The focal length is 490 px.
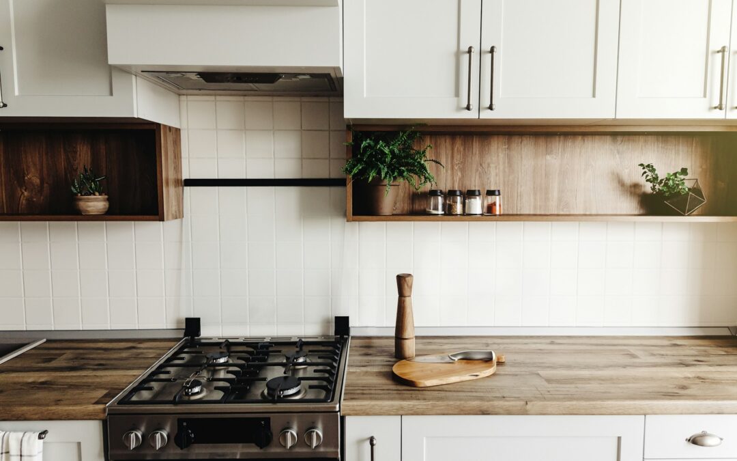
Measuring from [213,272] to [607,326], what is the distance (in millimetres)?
1696

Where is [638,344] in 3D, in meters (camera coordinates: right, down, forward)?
(1.10, 0.46, 1.99)

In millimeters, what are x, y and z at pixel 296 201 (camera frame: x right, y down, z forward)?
(-301, -123, 2045)

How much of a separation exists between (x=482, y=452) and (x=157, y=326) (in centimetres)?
141

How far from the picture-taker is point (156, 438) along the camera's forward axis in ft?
4.66

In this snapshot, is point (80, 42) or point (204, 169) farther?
point (204, 169)

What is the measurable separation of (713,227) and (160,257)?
2.34 m

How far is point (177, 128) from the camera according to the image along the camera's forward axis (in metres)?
1.99

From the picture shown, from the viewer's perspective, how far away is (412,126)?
1859 millimetres

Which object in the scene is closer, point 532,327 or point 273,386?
point 273,386

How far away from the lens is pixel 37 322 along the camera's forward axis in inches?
81.4

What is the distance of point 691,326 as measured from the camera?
2.11 meters

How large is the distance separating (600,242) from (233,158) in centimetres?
158

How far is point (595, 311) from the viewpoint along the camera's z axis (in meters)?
2.09

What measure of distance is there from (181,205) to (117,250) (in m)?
0.33

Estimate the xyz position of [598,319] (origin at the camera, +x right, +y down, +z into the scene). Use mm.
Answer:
(983, 383, 2096)

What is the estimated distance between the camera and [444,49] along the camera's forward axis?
1.64 metres

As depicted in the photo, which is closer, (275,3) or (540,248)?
(275,3)

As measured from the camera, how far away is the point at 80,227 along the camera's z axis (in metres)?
2.04

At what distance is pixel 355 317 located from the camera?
2.09 m

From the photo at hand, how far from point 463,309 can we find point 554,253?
17.8 inches
